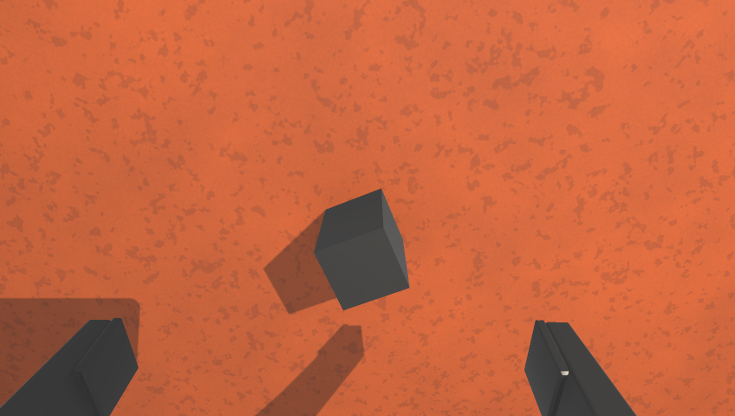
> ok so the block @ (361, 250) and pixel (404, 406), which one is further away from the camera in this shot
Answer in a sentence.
Of the block @ (361, 250) and pixel (404, 406), the more remote from the camera is pixel (404, 406).
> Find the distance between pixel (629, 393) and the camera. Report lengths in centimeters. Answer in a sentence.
The range from the camera to pixel (629, 393) is 18.7 centimeters.
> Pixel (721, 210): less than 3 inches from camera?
No.
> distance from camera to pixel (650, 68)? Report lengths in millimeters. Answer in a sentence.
From where the picture was taken, pixel (650, 68) is about 138 millimeters away.
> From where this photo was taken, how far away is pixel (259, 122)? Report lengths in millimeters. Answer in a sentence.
Pixel (259, 122) sits 146 millimeters from the camera.
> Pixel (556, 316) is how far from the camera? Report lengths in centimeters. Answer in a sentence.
Relative to the camera, pixel (556, 316) sits at a depth of 17.3 centimeters.
